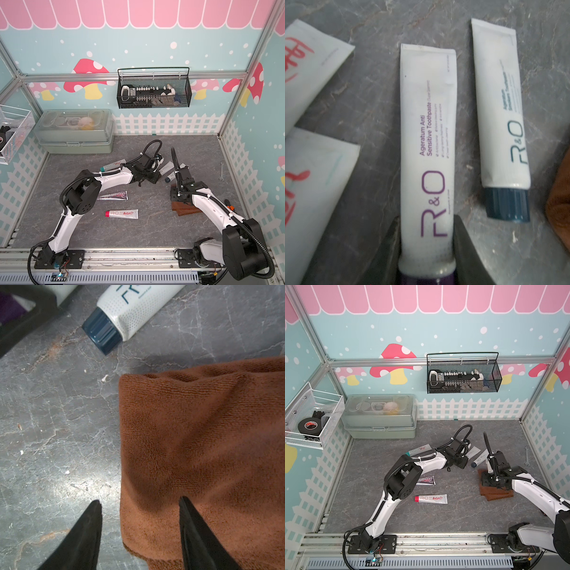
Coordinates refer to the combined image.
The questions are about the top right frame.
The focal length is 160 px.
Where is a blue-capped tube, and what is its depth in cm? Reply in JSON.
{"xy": [502, 111], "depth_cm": 11.7}
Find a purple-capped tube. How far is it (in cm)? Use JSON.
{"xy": [427, 138], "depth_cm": 10.9}
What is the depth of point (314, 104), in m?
0.109
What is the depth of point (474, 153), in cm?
12.4
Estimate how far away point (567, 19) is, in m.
0.183
